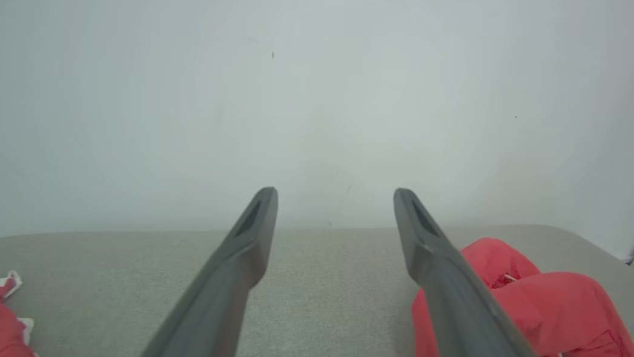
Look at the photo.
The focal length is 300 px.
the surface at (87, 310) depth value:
28cm
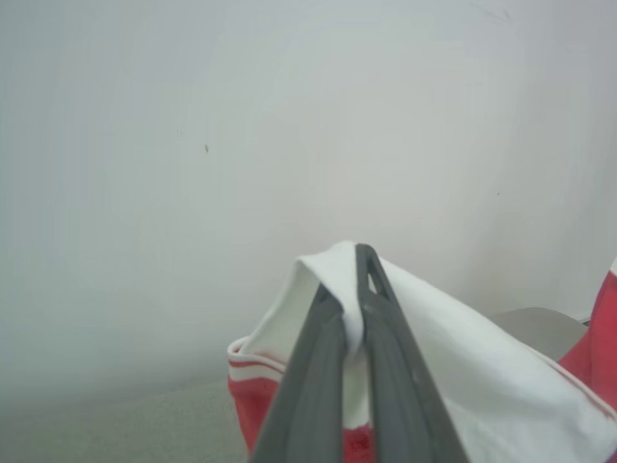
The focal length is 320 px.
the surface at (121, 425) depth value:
31cm
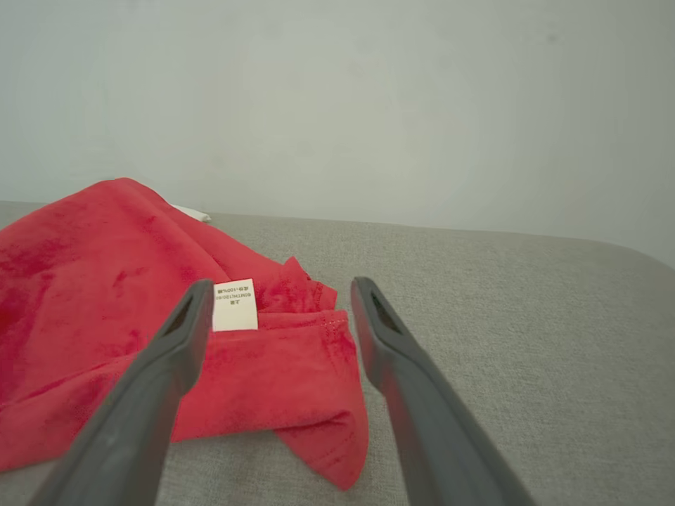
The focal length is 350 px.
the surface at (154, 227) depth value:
29cm
